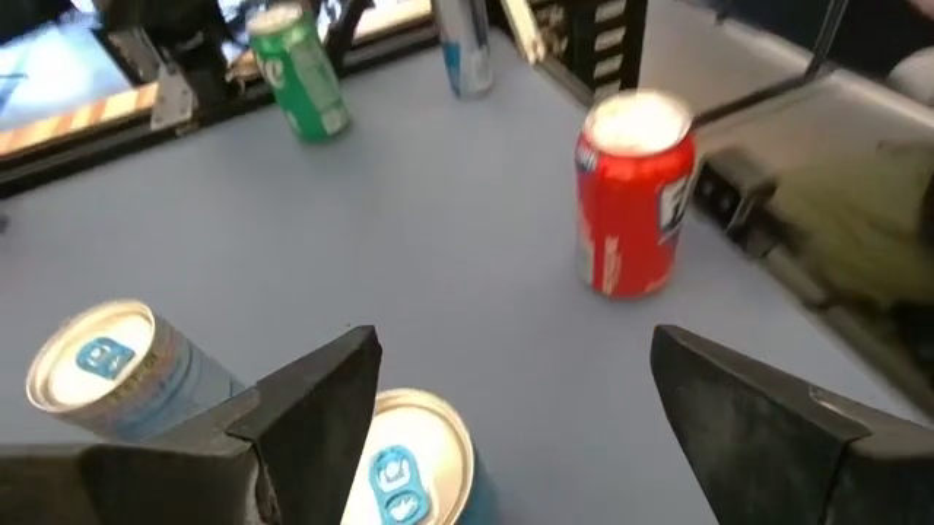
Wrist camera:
Rejecting the object shown lower in the frame, which of the silver can seen at (121, 378) or the red can seen at (634, 153) would be chosen?
(A) the red can (B) the silver can
-> (A) the red can
Suppose someone exchanges the positions of the silver can seen at (121, 378) and the slim blue can seen at (423, 486); where would the slim blue can seen at (423, 486) sit relative to the silver can seen at (121, 378) in the photo, right or left?
(A) left (B) right
-> (A) left
Consider two statements: the slim blue can seen at (423, 486) is to the right of the silver can seen at (121, 378), and the slim blue can seen at (423, 486) is to the left of the silver can seen at (121, 378). Which statement holds, the second claim or the first claim?
(A) the second claim (B) the first claim
-> (B) the first claim
The red can seen at (634, 153) sits toward which compass direction, east or west, if this photo was taken with the camera level and looking north?
(A) east (B) west
-> (A) east
If this photo were cut into a left photo and a right photo, which one, right or left, would the red can seen at (634, 153) mostly be missing from?
(A) left (B) right
-> (A) left
